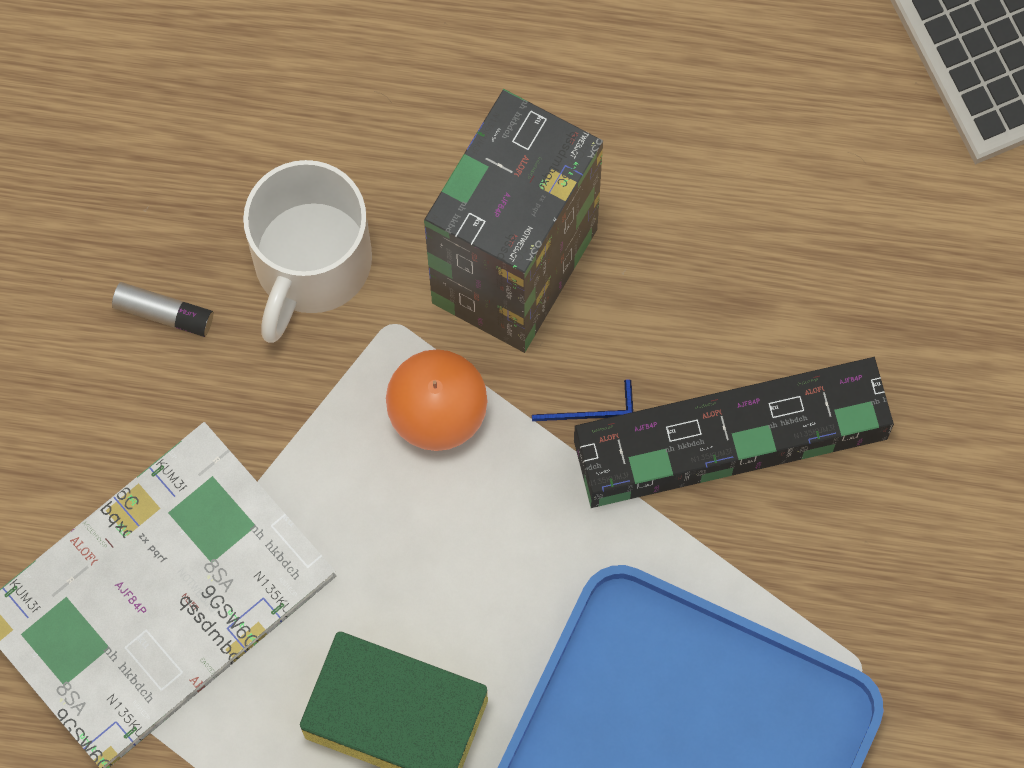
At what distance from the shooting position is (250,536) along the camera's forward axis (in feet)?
6.347

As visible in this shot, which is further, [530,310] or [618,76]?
[618,76]

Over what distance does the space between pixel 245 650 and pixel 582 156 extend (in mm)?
386

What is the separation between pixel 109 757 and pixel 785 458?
473mm

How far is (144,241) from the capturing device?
2009 millimetres

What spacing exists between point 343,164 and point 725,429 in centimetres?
32.1

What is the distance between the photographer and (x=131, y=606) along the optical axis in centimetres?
192.2

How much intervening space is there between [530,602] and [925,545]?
25.9cm

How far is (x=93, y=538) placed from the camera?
193.5 cm

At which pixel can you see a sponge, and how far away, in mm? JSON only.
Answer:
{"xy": [392, 708], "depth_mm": 1876}

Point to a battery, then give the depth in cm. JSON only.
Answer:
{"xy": [162, 309], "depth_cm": 197.6}

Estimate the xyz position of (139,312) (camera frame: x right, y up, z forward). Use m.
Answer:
(-0.246, 0.047, 1.980)

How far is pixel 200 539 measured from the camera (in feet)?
6.346

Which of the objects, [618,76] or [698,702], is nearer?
[698,702]

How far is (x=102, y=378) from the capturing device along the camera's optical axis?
1982 mm

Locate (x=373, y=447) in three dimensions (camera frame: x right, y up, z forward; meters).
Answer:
(-0.091, -0.042, 1.967)

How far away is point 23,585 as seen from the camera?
6.319 feet

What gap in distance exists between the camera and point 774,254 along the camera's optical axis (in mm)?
2005
